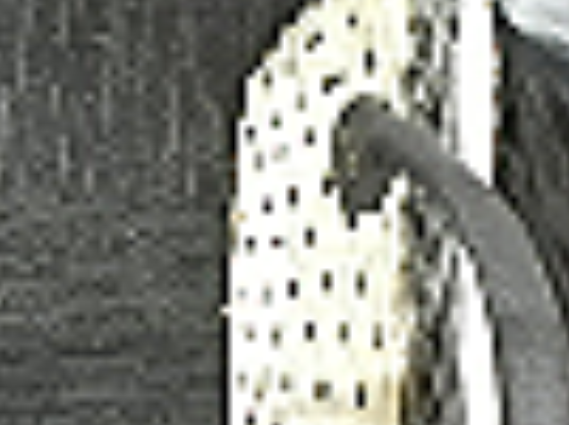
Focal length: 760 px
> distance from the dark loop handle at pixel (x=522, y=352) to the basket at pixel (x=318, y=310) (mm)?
117
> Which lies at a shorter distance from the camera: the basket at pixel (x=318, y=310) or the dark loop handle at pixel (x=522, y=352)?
dark loop handle
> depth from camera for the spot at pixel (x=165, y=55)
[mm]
332
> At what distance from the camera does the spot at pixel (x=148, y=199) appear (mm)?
319
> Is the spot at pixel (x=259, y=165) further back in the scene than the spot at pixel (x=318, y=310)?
yes
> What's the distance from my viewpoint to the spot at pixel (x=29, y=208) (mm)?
306
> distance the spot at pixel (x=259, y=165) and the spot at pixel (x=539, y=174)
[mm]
122
